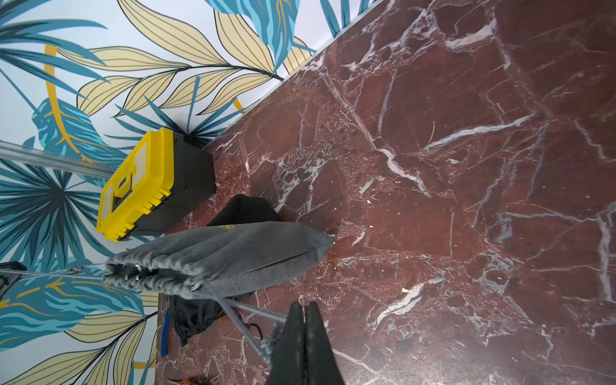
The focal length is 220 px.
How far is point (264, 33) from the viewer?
500 millimetres

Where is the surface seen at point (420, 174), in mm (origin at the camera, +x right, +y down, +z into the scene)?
(189, -22, 346)

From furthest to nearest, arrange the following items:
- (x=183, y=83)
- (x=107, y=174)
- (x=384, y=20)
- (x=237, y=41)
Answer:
1. (x=107, y=174)
2. (x=183, y=83)
3. (x=237, y=41)
4. (x=384, y=20)

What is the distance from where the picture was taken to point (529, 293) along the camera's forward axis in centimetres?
25.4

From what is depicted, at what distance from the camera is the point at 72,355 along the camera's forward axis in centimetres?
57.0

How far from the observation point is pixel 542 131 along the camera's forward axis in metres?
0.277

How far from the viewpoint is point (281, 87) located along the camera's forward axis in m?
0.579

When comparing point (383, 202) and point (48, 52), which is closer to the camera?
point (383, 202)

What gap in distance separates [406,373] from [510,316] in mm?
151

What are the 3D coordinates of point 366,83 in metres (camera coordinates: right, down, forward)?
(0.128, -0.199, 0.435)

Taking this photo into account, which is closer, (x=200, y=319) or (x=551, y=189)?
(x=551, y=189)

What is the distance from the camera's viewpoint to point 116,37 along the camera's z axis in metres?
0.447

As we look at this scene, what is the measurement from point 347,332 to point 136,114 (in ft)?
2.390

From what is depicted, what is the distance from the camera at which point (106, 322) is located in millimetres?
642

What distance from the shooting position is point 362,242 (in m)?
0.375

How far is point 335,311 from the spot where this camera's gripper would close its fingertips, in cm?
32.4

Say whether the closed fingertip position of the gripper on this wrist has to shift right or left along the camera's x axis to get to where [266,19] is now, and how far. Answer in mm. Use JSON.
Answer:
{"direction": "left", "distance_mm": 80}

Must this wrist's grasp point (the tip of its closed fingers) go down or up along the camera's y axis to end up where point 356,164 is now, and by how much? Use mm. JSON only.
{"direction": "up", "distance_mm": 94}

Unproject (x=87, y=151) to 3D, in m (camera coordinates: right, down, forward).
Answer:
(-0.683, -0.111, 0.683)

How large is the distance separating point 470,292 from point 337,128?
1.088ft

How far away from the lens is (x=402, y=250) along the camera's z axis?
1.109 ft

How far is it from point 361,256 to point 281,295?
0.188m

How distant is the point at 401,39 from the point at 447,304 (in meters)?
0.429

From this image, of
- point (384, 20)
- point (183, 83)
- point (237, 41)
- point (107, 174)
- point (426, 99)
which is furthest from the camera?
point (107, 174)

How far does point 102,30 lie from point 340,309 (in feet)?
2.233

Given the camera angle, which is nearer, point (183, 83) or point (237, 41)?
point (237, 41)

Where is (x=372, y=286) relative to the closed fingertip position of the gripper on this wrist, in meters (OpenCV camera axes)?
(0.113, 0.096, 0.257)
